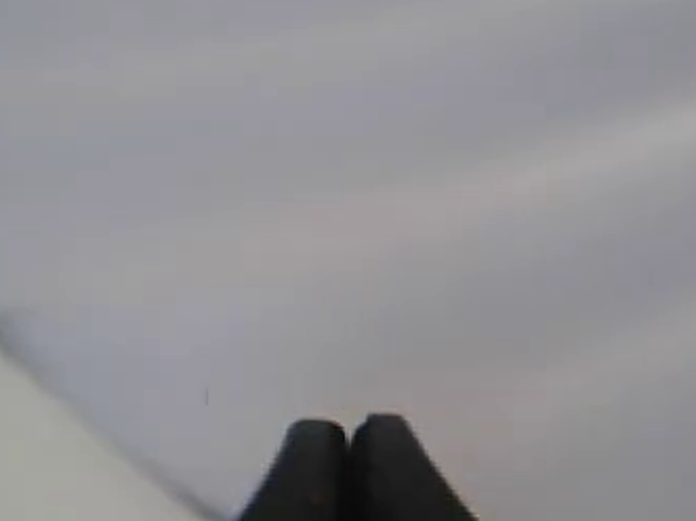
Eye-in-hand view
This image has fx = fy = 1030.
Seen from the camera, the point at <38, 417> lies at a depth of 684 mm.
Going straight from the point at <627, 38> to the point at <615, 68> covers 19 mm.
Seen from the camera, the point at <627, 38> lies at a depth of 653 mm.
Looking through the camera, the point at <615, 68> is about 658 mm away.
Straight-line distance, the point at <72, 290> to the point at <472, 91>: 297 mm.
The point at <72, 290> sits 698 mm from the camera.
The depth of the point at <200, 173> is 671 mm.
